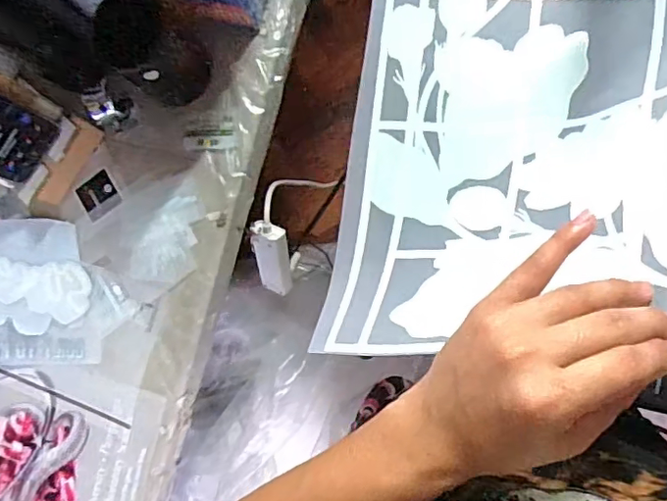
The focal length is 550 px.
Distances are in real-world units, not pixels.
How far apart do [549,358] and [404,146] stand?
24.7 centimetres

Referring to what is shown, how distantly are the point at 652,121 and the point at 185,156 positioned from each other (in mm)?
458

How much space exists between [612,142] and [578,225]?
115 millimetres

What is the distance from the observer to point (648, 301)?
0.283 m

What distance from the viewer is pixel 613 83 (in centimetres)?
39.5

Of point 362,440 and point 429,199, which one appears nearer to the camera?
point 362,440

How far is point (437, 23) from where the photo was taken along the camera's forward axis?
45.3 cm

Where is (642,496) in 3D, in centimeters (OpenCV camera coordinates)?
(18.3, 14.6, 30.7)

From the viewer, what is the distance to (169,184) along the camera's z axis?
635 mm

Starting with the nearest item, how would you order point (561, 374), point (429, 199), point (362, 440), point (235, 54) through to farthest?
point (561, 374), point (362, 440), point (429, 199), point (235, 54)

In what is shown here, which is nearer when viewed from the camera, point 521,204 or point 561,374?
point 561,374

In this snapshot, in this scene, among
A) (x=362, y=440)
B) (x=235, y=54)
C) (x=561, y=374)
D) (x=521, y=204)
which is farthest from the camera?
(x=235, y=54)

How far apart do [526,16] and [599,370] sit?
12.17 inches

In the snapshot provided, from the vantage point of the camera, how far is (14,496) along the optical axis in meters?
0.654

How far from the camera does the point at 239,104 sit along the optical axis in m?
0.629

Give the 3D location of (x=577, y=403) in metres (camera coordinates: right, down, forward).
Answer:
(0.106, 0.067, 0.231)

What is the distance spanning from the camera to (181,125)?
2.053 ft

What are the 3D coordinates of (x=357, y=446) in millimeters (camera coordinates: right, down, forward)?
(14, 112, 304)

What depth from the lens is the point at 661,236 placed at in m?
0.306

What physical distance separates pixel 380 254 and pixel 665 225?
0.197m

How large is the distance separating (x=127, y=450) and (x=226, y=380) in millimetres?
229

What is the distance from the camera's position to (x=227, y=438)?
31.54 inches
